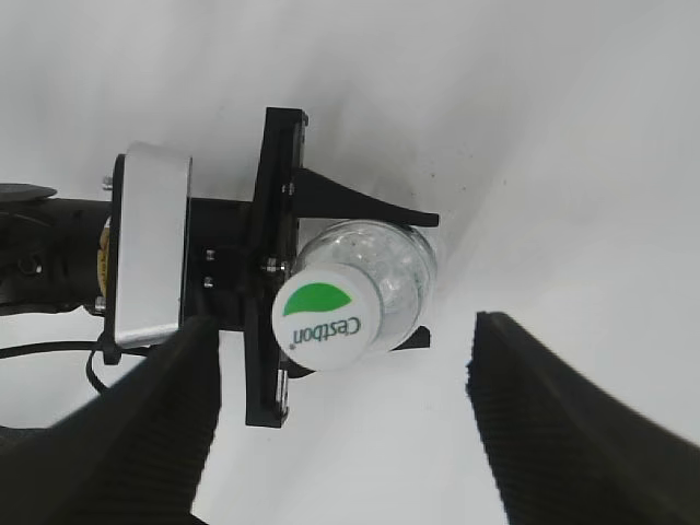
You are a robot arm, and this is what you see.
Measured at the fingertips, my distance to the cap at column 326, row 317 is 0.033 meters.
